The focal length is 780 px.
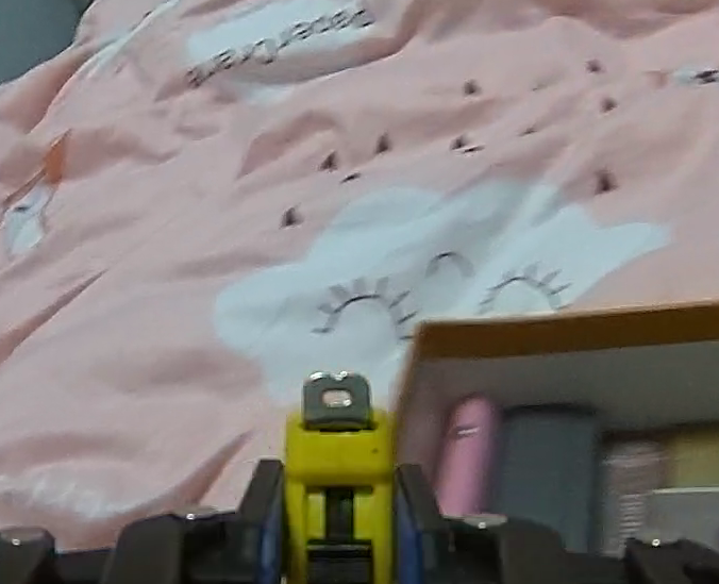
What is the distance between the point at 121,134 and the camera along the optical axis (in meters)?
0.660

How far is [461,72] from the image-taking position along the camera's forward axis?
60.3cm

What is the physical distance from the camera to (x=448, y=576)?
9.6 centimetres

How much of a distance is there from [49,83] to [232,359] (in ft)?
1.637

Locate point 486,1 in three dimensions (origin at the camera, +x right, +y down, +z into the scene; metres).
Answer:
(0.108, -0.244, 0.636)

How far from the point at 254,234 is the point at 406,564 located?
408 millimetres

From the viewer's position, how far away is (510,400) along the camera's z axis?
282 millimetres

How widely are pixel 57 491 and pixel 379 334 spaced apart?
19.5 centimetres

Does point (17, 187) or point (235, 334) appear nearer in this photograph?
point (235, 334)

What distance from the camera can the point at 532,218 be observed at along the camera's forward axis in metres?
0.470

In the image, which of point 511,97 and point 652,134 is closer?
point 652,134

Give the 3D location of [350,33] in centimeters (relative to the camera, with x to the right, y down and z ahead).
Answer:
(-0.7, -22.6, 67.4)

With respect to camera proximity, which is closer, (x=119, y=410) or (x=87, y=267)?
(x=119, y=410)

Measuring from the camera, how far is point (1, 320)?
1.784 ft

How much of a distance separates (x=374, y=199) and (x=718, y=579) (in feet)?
1.375

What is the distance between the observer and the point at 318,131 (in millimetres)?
575

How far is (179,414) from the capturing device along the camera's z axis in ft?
1.409

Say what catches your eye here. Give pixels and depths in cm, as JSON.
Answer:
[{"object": "pink tube", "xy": [467, 462], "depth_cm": 26.6}, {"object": "yellow tape measure", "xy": [336, 536], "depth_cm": 12.2}, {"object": "dark grey case", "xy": [552, 483], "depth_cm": 25.3}]
